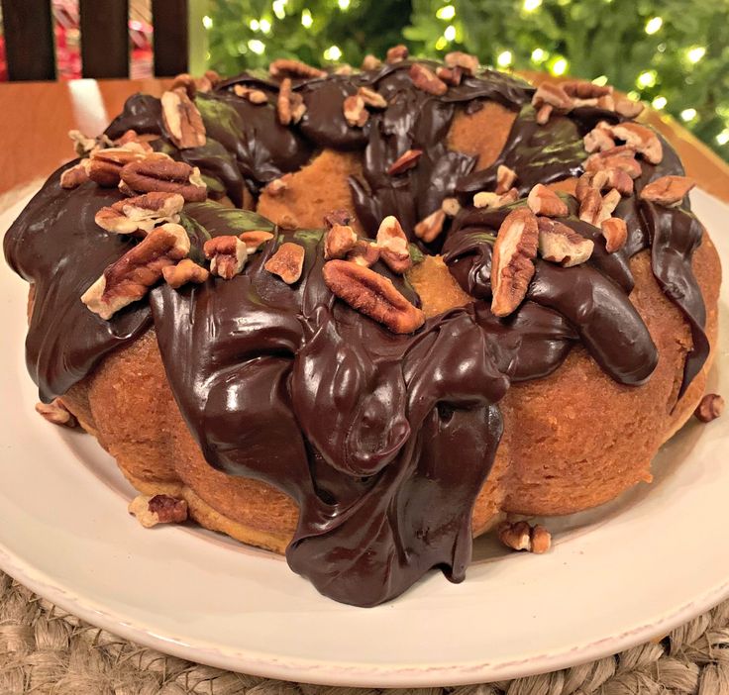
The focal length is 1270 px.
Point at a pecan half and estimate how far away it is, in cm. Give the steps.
Location: (513, 260)
Edge pixels: (502, 315), (524, 208)
Size in pixels = √((524 - 502)² + (315 - 208)²) = 109 px
Actual size ≈ 3.0 cm
Depth = focal length · actual size / size in pixels = 1270 · 3.0 / 109 = 35.0 cm
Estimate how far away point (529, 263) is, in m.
0.347
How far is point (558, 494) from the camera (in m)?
0.369
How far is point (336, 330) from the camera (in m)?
0.335
